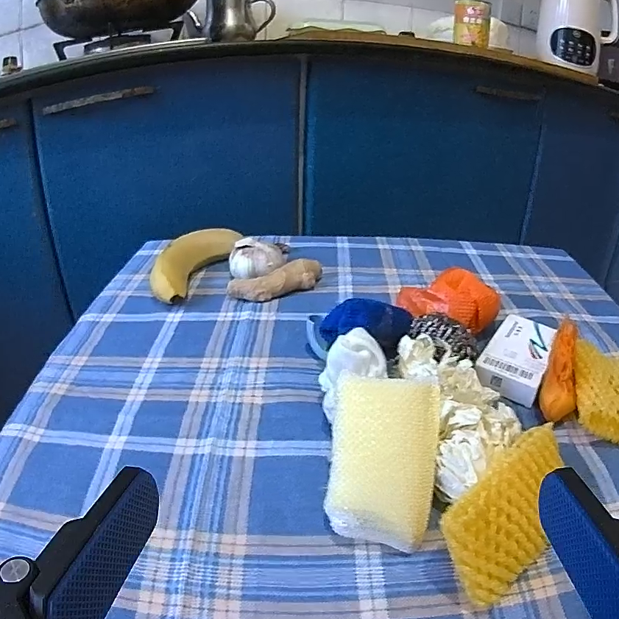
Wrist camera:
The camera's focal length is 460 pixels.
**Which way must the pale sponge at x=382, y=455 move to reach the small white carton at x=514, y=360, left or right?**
right

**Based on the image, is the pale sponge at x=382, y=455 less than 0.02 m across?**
no

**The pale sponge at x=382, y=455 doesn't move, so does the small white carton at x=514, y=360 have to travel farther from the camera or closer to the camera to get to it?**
closer

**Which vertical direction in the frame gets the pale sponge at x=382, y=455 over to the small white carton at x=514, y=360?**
up

